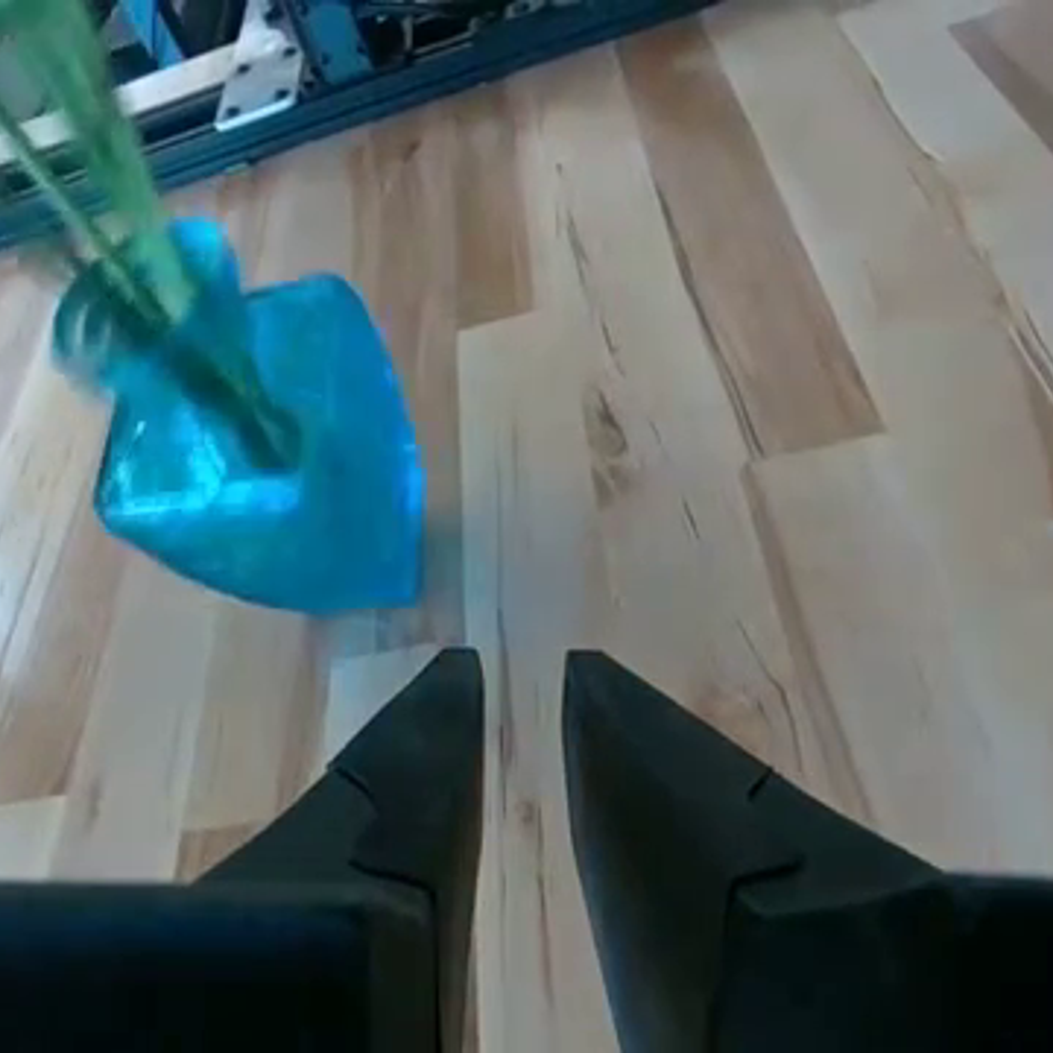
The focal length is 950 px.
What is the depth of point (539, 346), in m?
0.356
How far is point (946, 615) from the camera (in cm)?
23.9
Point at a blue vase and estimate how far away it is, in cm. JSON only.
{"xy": [267, 492], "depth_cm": 22.5}
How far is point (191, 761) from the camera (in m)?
0.287
